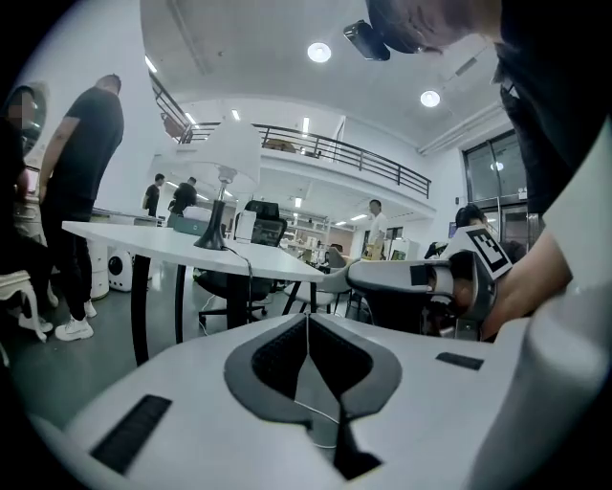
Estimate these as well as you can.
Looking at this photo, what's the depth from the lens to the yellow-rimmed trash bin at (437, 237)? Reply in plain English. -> No yellow-rimmed trash bin in view, so I can't say.
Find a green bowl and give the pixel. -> I don't see any green bowl in this image.
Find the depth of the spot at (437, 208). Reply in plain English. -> The distance between the lens and the spot at (437, 208) is 3.4 m.
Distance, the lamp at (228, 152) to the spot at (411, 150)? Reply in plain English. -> Straight-line distance, the lamp at (228, 152) to the spot at (411, 150): 5.7 m.
